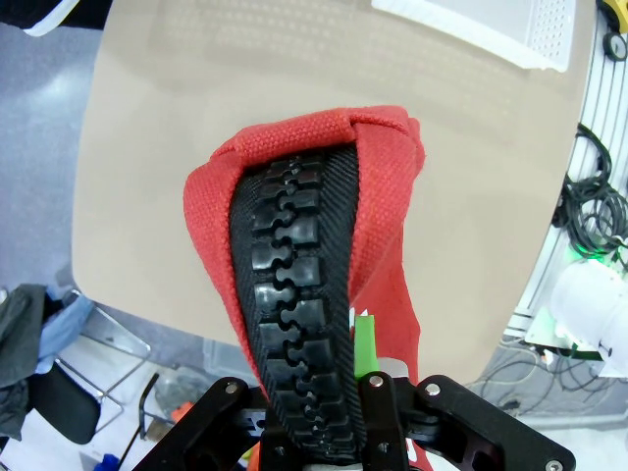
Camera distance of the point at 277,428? 8.4 centimetres
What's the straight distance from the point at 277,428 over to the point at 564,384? 214.5 centimetres
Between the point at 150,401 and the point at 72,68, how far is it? 162.6 centimetres
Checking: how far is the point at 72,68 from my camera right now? 114.5 centimetres
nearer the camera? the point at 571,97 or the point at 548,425 the point at 571,97
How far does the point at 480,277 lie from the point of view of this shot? 41.2 centimetres
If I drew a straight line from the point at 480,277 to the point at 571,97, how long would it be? 26.4 centimetres
